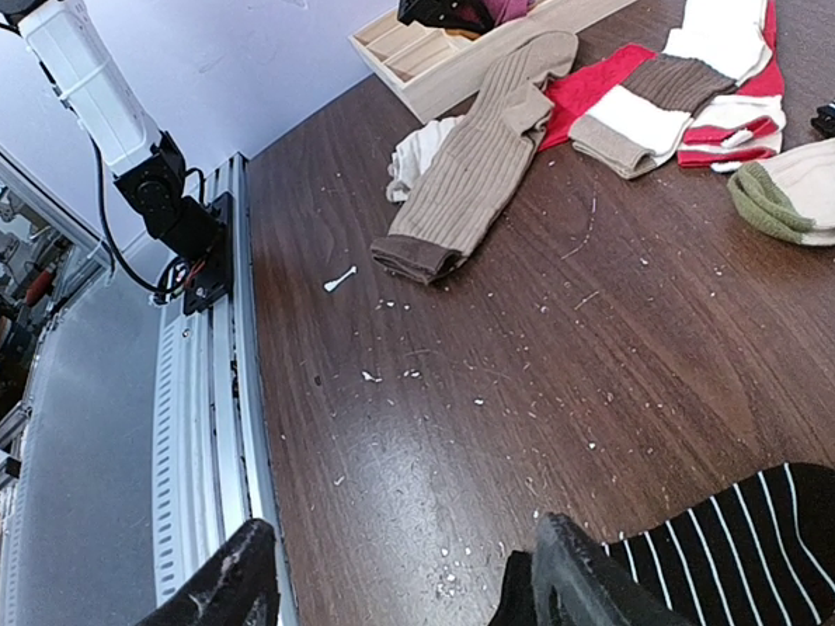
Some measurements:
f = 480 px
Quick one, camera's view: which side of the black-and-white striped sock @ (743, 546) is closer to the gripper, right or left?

left

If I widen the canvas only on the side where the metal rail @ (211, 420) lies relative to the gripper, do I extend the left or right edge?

left

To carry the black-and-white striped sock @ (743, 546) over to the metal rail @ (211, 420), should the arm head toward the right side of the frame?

no

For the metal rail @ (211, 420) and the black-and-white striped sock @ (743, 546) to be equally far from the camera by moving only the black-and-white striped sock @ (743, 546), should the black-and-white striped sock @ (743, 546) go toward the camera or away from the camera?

away from the camera

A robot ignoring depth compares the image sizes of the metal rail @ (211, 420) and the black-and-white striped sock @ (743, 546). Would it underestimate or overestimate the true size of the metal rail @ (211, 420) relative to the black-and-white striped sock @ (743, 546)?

underestimate

